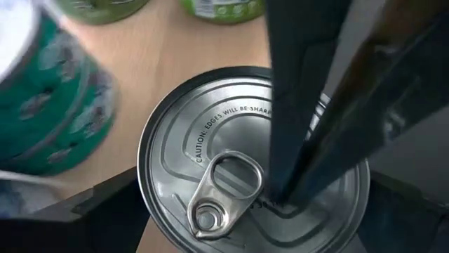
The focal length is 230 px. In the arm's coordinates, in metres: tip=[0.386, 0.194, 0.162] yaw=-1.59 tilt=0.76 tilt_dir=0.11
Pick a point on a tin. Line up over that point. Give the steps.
Tin: at (254, 156)
Where the gripper would land: (247, 168)
Gap right in the picture ≈ 0.004 m
Gap up in the picture ≈ -0.002 m
Picture right, in the arm's axes = (cos(yaw), sin(yaw)) = (cos(-1.59), sin(-1.59)) = (-0.019, -1.000)
Picture up, in the arm's axes = (-sin(yaw), cos(yaw)) = (1.000, -0.019)
Move = gap right · picture right + gap up · picture up = 0.004 · (-0.019, -1.000) + (-0.002) · (1.000, -0.019) = (-0.002, -0.004) m
New position = tip + move = (0.386, 0.194) + (-0.002, -0.004) = (0.384, 0.190) m
Length of the move = √((-0.002)² + (-0.004)²) = 0.004 m
Lined up already (within 0.02 m)? 0.004 < 0.02, so yes
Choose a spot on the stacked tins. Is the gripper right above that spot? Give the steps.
Stacked tins: at (52, 116)
Where the gripper would land: (247, 168)
Gap right in the picture ≈ -0.094 m
Gap up in the picture ≈ 0.024 m
Picture right, in the arm's axes = (cos(yaw), sin(yaw)) = (cos(-1.59), sin(-1.59)) = (-0.019, -1.000)
Picture up, in the arm's axes = (-sin(yaw), cos(yaw)) = (1.000, -0.019)
Move = gap right · picture right + gap up · picture up = -0.094 · (-0.019, -1.000) + 0.024 · (1.000, -0.019) = (0.026, 0.094) m
New position = tip + move = (0.386, 0.194) + (0.026, 0.094) = (0.412, 0.288) m
Length of the move = √(0.026² + 0.094²) = 0.098 m
Lined up (within 0.02 m)? 0.098 ≥ 0.02, so no
